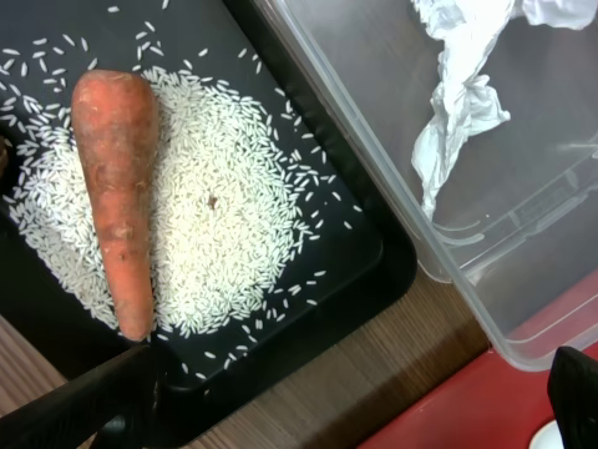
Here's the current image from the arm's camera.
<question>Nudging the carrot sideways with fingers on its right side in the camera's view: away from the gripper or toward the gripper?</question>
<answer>away from the gripper</answer>
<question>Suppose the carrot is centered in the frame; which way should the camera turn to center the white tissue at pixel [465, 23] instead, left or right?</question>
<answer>right</answer>
